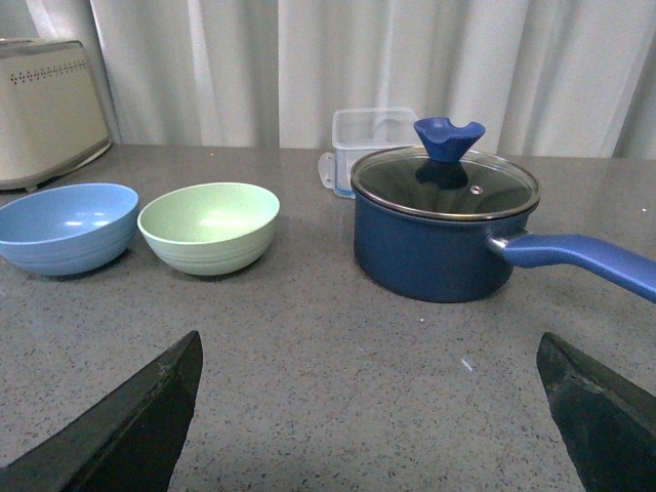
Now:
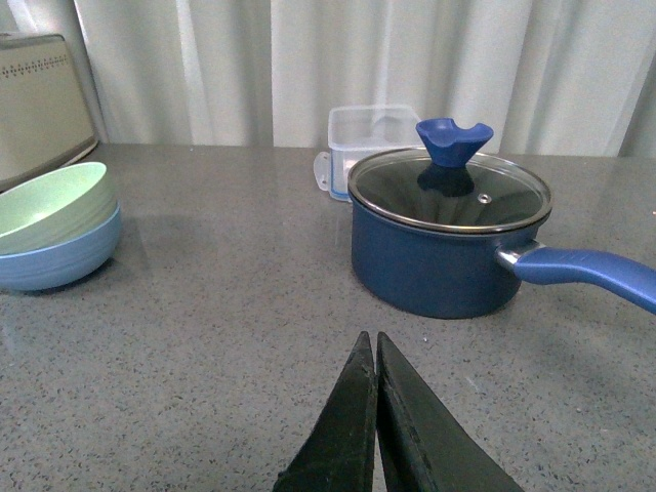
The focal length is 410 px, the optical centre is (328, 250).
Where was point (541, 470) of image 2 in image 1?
[525, 431]
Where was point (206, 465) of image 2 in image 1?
[222, 425]
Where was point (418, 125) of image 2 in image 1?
[416, 123]
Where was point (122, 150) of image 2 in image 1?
[135, 150]
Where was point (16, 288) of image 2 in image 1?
[43, 273]
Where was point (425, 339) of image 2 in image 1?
[422, 320]
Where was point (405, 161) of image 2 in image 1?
[404, 158]
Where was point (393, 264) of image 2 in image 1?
[392, 251]
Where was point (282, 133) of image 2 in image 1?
[288, 135]
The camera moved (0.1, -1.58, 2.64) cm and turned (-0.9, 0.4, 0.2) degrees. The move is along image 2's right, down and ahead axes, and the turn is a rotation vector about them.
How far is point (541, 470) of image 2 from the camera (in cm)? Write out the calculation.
Match in image 1: (525, 431)
Lens distortion: small
Corrected for the turn = (525, 431) rotated by (0.9, -0.4, -0.2) degrees = (521, 422)
Parallax in y = 422 - 470 = -48 px
Pixels from centre = 422 - 250 = 172 px
Depth = (focal length · move down - pixels from centre · move ahead) / parallax = (410 · (-1.58) - 172 · 2.64) / (-48) = (-647.8 - 454.08) / (-48) = -1101.88 / (-48) = 23.0 cm
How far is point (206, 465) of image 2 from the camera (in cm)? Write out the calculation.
Match in image 1: (222, 425)
Lens distortion: small
Corrected for the turn = (222, 425) rotated by (0.9, -0.4, -0.2) degrees = (220, 418)
Parallax in y = 418 - 465 = -47 px
Pixels from centre = 418 - 250 = 168 px
Depth = (focal length · move down - pixels from centre · move ahead) / parallax = (410 · (-1.58) - 168 · 2.64) / (-47) = (-647.8 - 443.52) / (-47) = -1091.32 / (-47) = 23.2 cm
